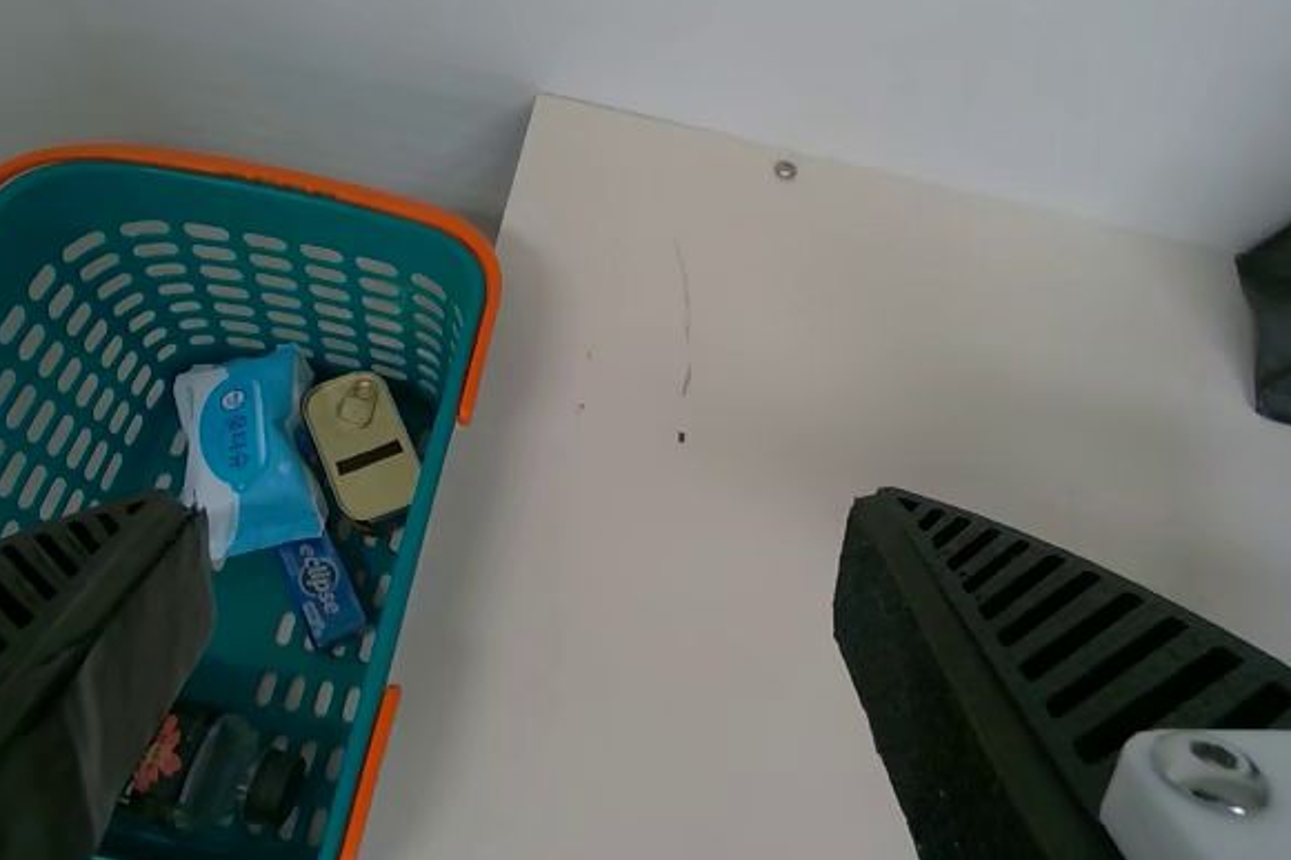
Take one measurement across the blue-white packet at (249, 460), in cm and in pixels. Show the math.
Real size: about 12.5 cm
Edge pixels: (239, 360), (258, 548)
Size in pixels = sqrt((258 - 239)^2 + (548 - 360)^2) = 189 px
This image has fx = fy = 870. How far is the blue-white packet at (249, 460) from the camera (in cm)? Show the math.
Depth = focal length * real size / size in pixels = 870 * 12.5 / 189 = 57.5 cm
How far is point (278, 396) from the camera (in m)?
0.559
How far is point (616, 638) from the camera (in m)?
0.438
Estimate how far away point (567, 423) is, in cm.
48.3
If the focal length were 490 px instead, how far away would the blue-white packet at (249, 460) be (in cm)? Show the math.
Depth = focal length * real size / size in pixels = 490 * 12.5 / 189 = 32.4 cm
